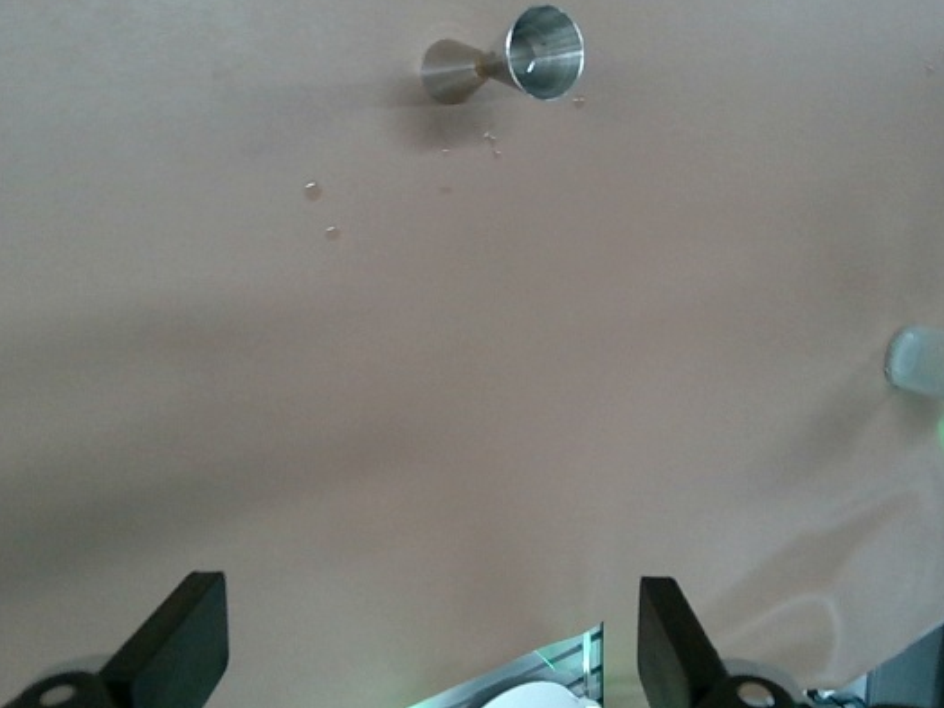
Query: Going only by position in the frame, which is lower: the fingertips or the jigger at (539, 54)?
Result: the fingertips
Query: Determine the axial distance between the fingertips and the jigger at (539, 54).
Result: 9.3 inches
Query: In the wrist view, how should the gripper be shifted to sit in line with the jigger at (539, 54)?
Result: 1.7 inches to the right / 7.5 inches up
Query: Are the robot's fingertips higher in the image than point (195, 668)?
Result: yes
